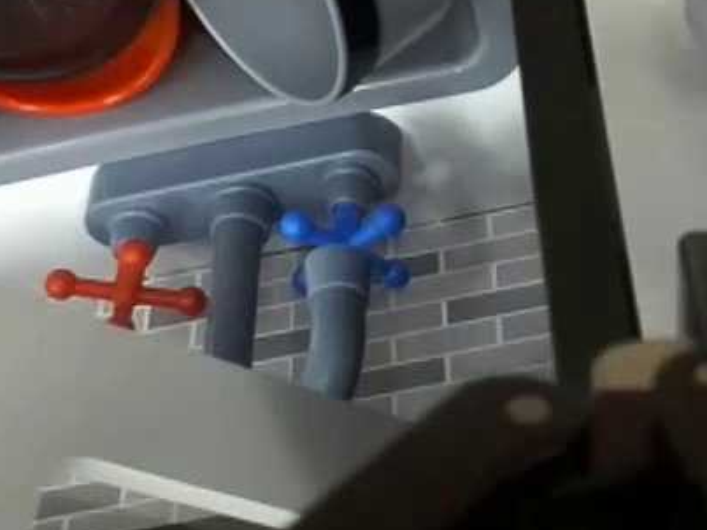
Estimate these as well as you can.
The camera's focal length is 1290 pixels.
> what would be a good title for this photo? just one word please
faucet
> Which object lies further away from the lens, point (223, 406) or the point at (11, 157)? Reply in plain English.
Ranking point (223, 406) and the point at (11, 157) by depth, the farther comes out as the point at (11, 157).
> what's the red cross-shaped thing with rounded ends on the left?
it's a tap handle, probably for the hot water.
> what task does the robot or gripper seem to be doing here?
it seems to be moving around a toy kitchen, maybe to handle the dishes or the taps, but nothing shows exactly which.
